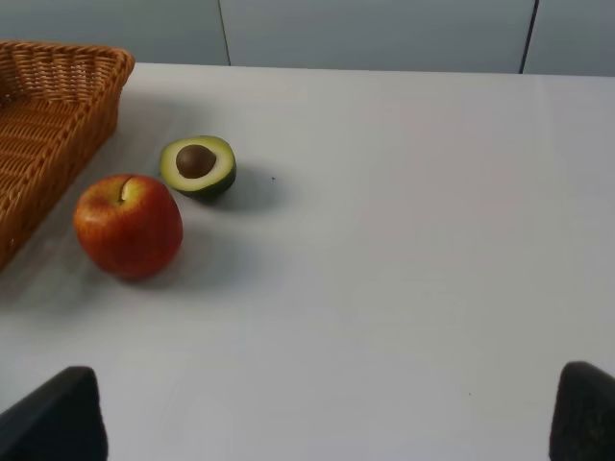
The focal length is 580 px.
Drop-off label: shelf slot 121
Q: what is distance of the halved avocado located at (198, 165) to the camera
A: About 49.8 cm
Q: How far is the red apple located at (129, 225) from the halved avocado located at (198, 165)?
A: About 9.6 cm
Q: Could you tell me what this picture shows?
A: A red apple and a halved avocado sit on a white table beside a brown woven basket, with dark gripper tips at the lower corners.
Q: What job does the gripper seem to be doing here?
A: It may be about to pick up items from the table and put them in the container nearby.
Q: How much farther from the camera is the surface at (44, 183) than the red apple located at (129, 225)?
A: About 7.3 cm
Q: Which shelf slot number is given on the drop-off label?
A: Slot 121
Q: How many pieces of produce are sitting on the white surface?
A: Two
